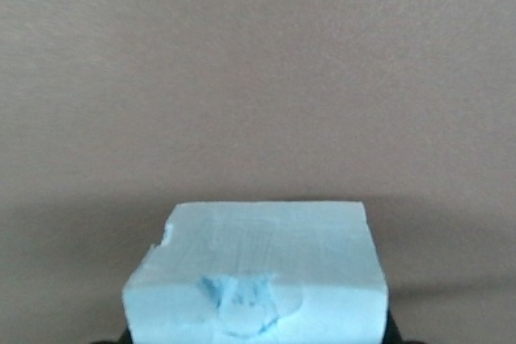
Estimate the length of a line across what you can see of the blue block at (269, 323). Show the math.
Real size ~ 6.0 cm
Opposite edges: (129, 323), (384, 323)
Size in pixels = 384 - 129 = 255 px
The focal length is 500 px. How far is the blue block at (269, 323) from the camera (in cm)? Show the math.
Depth = focal length * real size / size in pixels = 500 * 6.0 / 255 = 11.8 cm
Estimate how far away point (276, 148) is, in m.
0.207
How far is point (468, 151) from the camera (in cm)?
20.3
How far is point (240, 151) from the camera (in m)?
0.208
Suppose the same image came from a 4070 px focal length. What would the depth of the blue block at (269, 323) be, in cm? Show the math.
Depth = focal length * real size / size in pixels = 4070 * 6.0 / 255 = 95.8 cm
